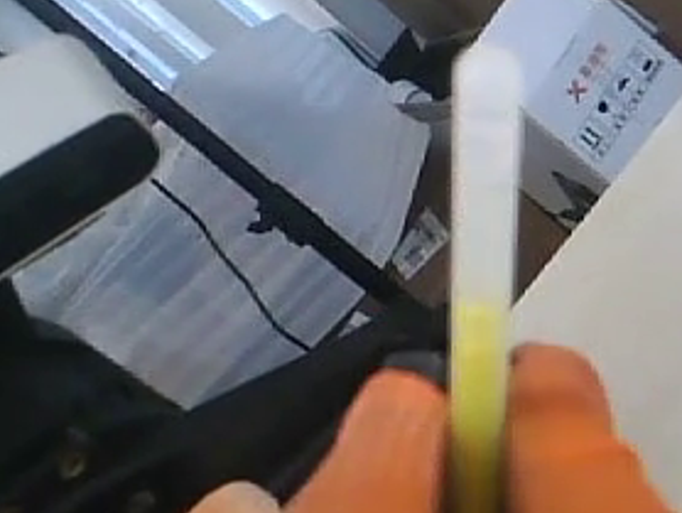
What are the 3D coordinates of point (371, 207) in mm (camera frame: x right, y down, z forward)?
(42, -68, 1693)

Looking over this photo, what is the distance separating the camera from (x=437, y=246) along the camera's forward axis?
1.823m

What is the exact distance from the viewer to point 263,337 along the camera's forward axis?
1714 millimetres

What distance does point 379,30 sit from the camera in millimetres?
2761

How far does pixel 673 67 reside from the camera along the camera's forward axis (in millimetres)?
1653

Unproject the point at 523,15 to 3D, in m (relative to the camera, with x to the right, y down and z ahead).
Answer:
(0.242, -0.319, 1.576)

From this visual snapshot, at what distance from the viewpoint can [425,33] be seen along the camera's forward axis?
2.182 meters

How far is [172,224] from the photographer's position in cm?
169.5

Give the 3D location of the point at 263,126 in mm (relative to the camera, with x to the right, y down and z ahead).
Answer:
(-112, -189, 1766)

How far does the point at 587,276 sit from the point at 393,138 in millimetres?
983

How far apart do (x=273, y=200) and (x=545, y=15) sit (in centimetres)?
44.2

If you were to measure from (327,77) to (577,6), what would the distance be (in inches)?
18.23

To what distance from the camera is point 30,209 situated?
0.696 feet

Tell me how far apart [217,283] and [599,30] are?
62.9cm

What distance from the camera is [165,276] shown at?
1694 mm

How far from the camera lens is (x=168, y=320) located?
66.72 inches

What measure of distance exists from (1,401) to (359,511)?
161 millimetres
